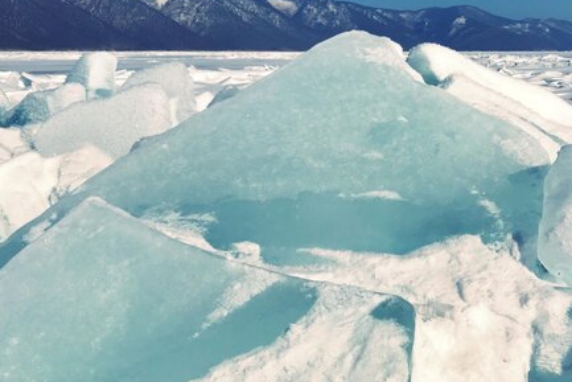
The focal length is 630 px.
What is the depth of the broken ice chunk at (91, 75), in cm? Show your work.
Opposite edges: (66, 77), (115, 77)
Physical size ≈ 29.5 cm
Size in pixels = 115 − 66 = 49 px
Distance from the camera = focal length × physical size / size in pixels = 630 × 29.5 / 49 = 379.3 cm
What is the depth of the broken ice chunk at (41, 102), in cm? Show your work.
Opposite edges: (5, 119), (86, 95)
Physical size ≈ 40.0 cm
Size in pixels = √((86 − 5)² + (119 − 95)²) = 84 px
Distance from the camera = focal length × physical size / size in pixels = 630 × 40.0 / 84 = 300.0 cm
